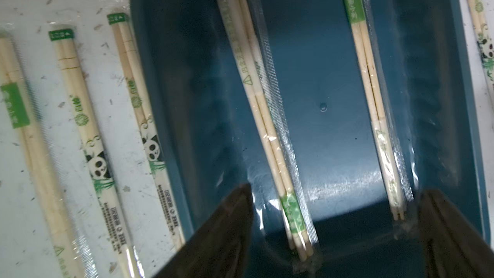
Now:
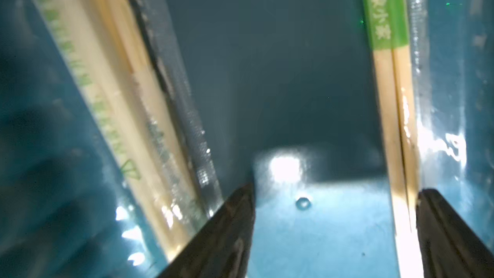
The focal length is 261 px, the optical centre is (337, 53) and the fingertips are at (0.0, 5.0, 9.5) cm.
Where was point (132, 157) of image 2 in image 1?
[249, 74]
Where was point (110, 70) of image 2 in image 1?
[243, 34]
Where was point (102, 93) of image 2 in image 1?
[239, 44]
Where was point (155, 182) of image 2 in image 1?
[258, 88]
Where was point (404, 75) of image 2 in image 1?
[364, 34]
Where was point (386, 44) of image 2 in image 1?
[355, 20]
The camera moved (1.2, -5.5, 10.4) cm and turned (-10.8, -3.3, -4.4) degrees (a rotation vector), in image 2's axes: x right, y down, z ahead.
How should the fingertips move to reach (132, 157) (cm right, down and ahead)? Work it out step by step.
Match in image 1: (249, 74)
Lens distortion: small
Corrected for the turn = (249, 74) rotated by (10.8, 3.3, 4.4) degrees = (266, 19)
Shift in y = 19 - 157 = -138 px
Pixels from centre = 19 - 53 = -34 px
Depth = (focal length * move down - pixels from centre * move ahead) / shift = (261 * (-5.5) - (-34) * 10.4) / (-138) = (-1435.5 - (-353.6)) / (-138) = -1081.9 / (-138) = 7.8 cm
Right of the camera ~ -6.1 cm
Down from the camera ~ 2.9 cm
From the fingertips = (right, down, depth) - fingertips = (-6.1, 2.9, 7.8) - (0.0, 5.0, 9.5) = (-6.1, -2.1, -1.7) cm
If I closed now, would that point be between the fingertips? no
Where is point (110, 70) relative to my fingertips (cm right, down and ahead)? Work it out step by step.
Match in image 1: (243, 34)
Lens distortion: small
Corrected for the turn = (243, 34) rotated by (10.8, 3.3, 4.4) degrees = (260, -23)
Shift in x = 260 - 110 = 150 px
Pixels from centre = 260 - 337 = -77 px
Depth = (focal length * move right - pixels from centre * move ahead) / shift = (261 * 1.2 - (-77) * 10.4) / 150 = (313.2 - (-800.8)) / 150 = 1114 / 150 = 7.4 cm
Right of the camera = (x - centre x) * depth / focal length = (110 - 337) * 7.4 / 261 = -6.4 cm
Down from the camera = (y - centre y) * depth / focal length = (70 - 53) * 7.4 / 261 = 0.5 cm
From the fingertips = (right, down, depth) - fingertips = (-6.4, 0.5, 7.4) - (0.0, 5.0, 9.5) = (-6.4, -4.5, -2.1) cm
If I closed now, would that point be between the fingertips? no
